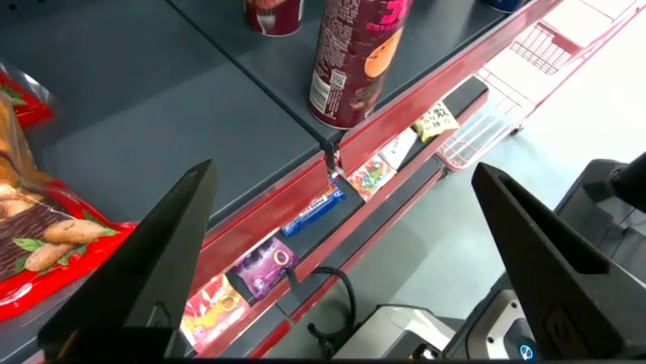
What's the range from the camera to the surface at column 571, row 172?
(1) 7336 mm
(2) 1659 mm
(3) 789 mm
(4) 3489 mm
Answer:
2
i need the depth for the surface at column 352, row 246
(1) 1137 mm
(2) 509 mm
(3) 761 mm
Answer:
1
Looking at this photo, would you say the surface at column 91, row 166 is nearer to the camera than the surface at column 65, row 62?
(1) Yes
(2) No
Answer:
1
